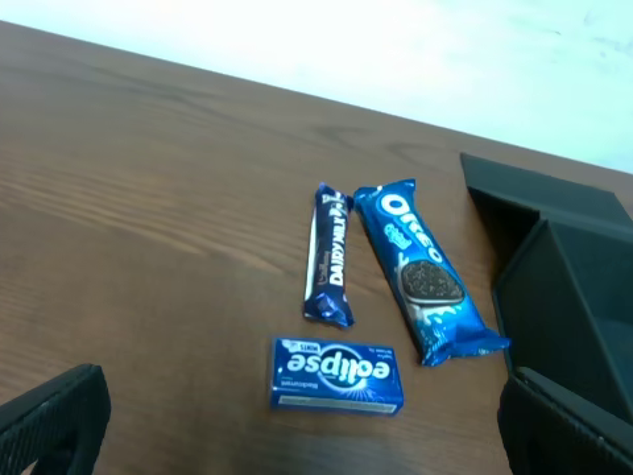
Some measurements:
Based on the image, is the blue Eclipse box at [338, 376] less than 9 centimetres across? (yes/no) yes
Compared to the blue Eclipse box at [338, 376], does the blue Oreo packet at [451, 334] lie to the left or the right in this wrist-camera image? right
